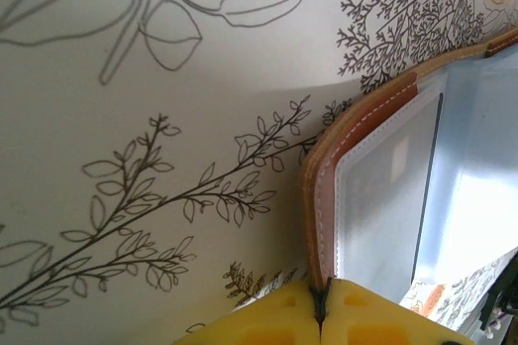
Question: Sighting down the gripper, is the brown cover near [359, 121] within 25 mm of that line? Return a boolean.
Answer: false

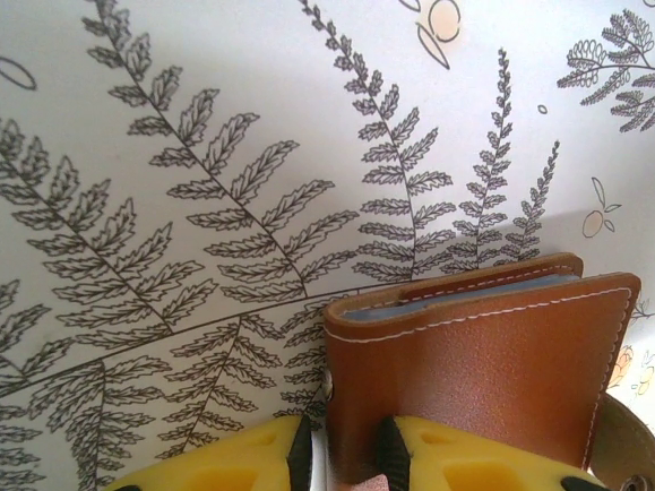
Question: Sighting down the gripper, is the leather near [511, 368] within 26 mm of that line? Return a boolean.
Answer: false

